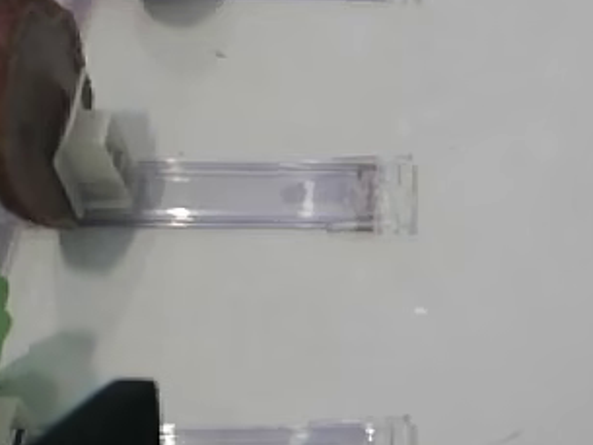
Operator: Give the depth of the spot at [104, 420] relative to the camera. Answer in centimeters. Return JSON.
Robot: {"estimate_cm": 10.6}
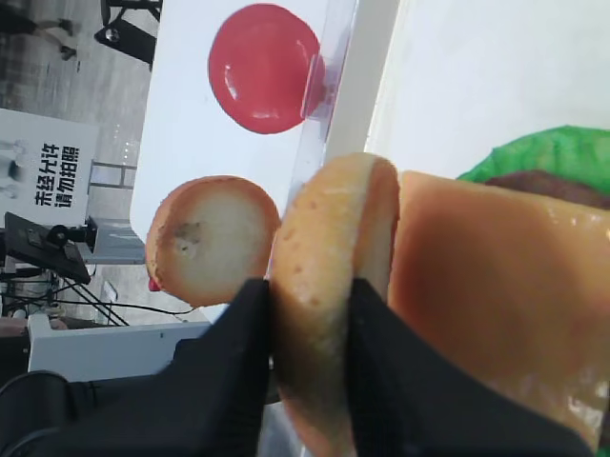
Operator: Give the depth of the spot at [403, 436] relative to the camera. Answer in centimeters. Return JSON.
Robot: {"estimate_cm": 5.7}
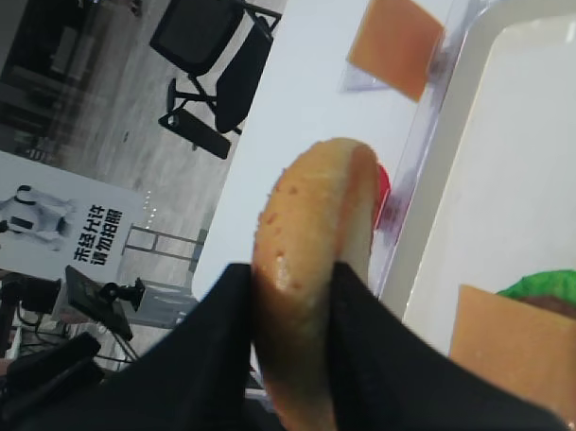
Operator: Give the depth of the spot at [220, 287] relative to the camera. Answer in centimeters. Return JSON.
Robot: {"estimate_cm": 10.2}
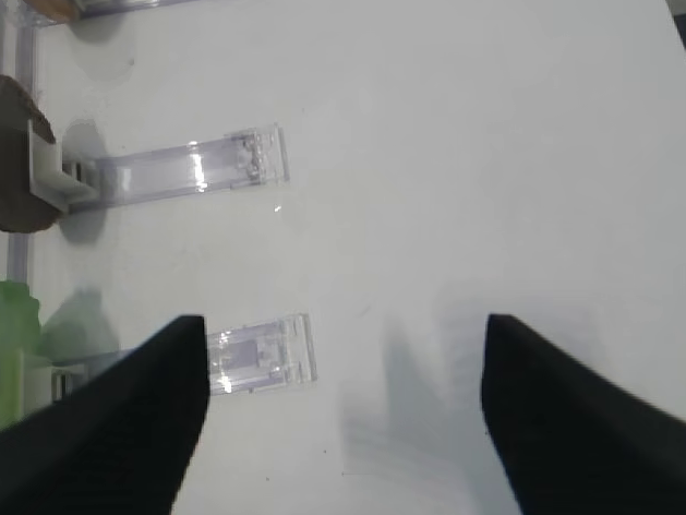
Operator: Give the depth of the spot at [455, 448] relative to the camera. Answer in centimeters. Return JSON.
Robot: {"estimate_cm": 29.2}
